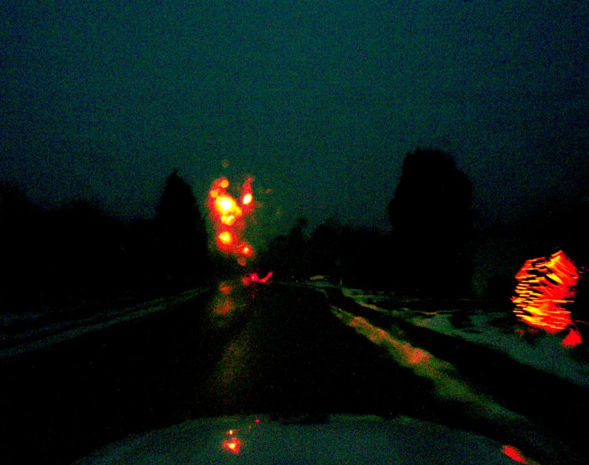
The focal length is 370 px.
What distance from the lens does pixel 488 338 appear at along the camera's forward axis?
7.73 metres

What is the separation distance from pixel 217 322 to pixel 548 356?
8.89m

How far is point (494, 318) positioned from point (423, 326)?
1895mm

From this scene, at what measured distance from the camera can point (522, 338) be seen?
7.33 m

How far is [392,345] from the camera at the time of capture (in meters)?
7.18

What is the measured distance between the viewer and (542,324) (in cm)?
911

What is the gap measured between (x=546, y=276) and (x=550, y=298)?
566mm

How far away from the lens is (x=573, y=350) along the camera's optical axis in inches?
233

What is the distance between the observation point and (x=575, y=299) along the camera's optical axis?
8121 mm

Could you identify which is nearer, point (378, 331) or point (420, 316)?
point (378, 331)

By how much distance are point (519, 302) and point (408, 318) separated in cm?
312

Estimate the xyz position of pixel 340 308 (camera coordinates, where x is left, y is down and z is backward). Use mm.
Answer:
(-1793, 2935, -14347)

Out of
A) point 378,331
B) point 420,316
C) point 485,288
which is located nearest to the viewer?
point 378,331

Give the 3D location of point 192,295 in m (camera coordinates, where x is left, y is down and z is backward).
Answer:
(6.66, 3.99, -23.82)

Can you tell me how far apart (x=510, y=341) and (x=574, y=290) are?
2261 millimetres

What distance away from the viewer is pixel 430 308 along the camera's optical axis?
522 inches

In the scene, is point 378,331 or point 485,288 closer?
point 378,331

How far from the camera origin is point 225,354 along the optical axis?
697 cm

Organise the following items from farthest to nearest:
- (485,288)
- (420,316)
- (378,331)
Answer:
1. (485,288)
2. (420,316)
3. (378,331)

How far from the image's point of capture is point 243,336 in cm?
903

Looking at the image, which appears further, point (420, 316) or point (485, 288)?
point (485, 288)

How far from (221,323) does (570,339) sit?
8.82 m

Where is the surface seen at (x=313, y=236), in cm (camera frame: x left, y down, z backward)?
(-290, 58, -6007)
